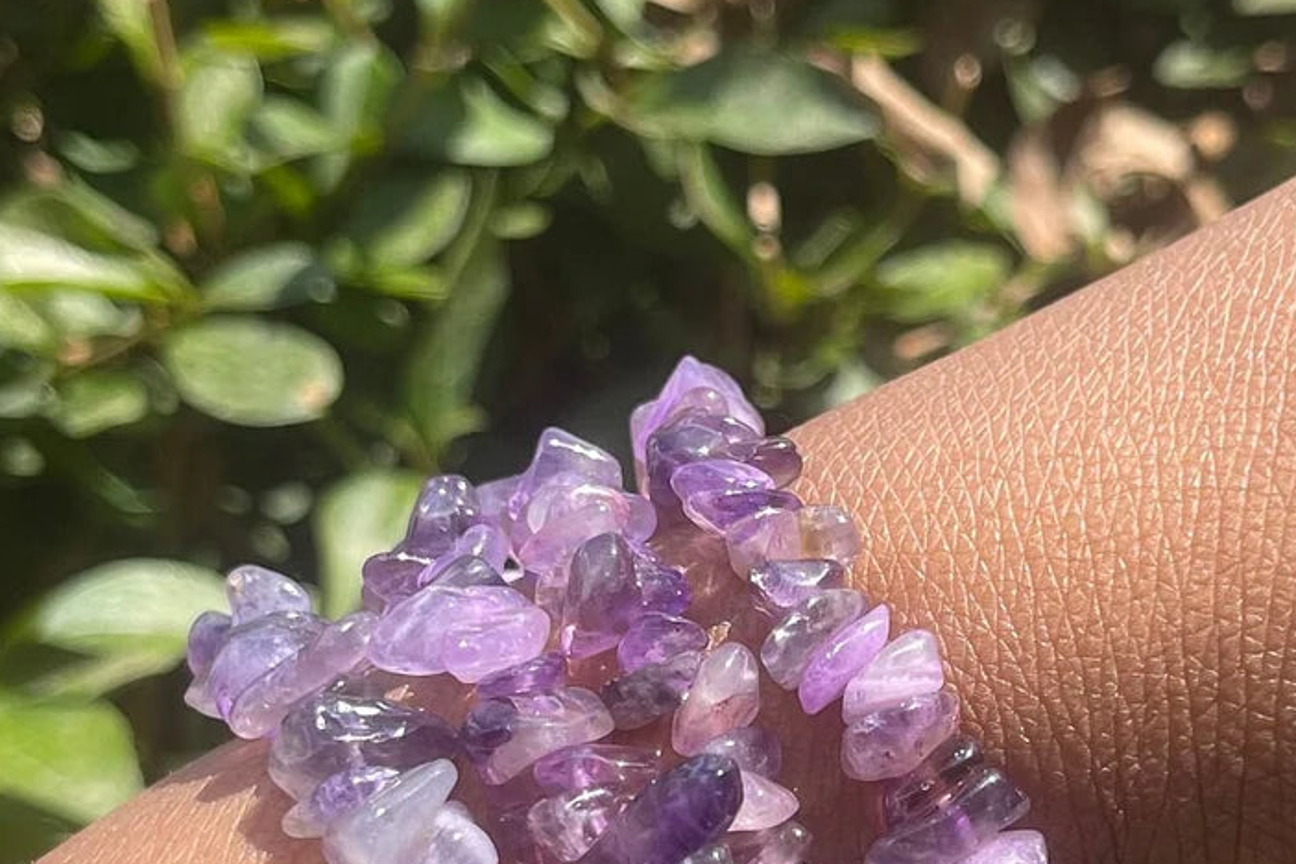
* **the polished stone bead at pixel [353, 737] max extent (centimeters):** 1.4
